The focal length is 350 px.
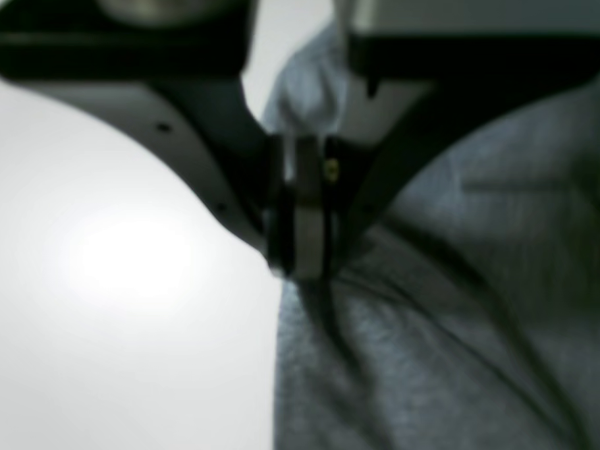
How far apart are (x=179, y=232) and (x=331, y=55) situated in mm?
134

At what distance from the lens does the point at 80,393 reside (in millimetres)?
189

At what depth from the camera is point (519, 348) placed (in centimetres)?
15.5

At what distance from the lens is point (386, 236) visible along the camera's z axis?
0.173 m

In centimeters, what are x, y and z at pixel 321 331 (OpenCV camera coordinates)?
(1.0, 5.1, 16.7)

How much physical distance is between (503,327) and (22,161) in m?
0.293

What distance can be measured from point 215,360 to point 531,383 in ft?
0.473

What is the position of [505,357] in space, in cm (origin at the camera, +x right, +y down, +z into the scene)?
(8.8, 5.7, 15.4)

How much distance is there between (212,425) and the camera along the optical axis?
0.174 meters

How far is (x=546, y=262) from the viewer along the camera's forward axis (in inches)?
6.39

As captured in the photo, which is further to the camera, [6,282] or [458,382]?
[6,282]

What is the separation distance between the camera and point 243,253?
19.4 cm

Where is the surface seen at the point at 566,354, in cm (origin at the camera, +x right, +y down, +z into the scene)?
(11.2, 5.5, 15.1)

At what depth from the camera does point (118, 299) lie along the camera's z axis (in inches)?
7.80

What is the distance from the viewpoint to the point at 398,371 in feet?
0.520

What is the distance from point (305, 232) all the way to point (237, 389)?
0.388 feet

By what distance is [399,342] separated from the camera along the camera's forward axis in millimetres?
161

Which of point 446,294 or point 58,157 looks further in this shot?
point 58,157

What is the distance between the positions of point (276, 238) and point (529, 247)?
130mm

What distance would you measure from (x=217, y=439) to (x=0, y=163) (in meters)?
0.222

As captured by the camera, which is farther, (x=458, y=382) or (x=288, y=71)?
(x=288, y=71)
